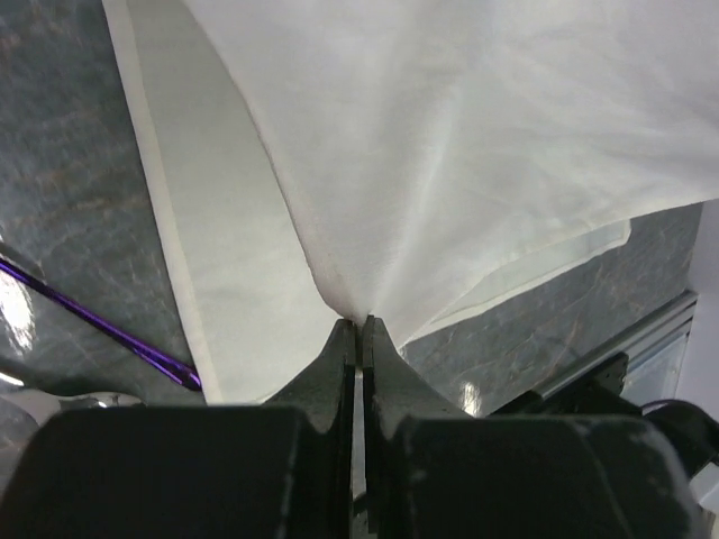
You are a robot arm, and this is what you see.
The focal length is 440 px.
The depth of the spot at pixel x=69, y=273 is 8.6 inches.
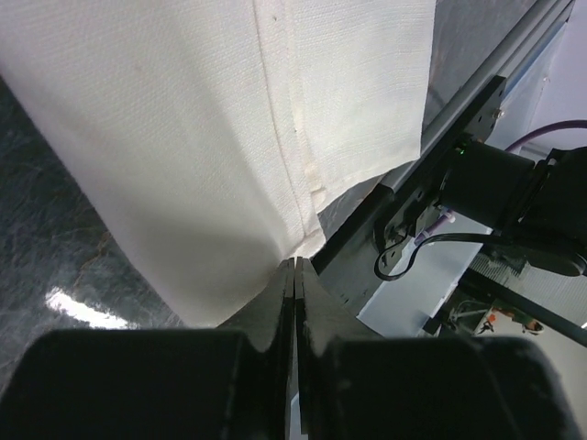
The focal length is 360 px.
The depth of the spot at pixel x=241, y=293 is 6.5 inches.
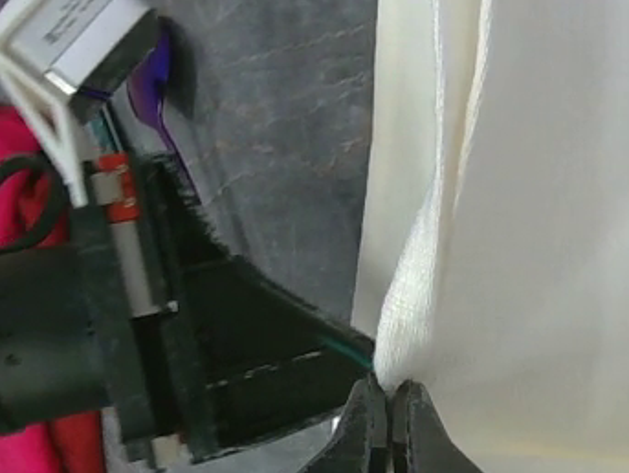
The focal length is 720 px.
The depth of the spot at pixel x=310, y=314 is 9.9 inches.
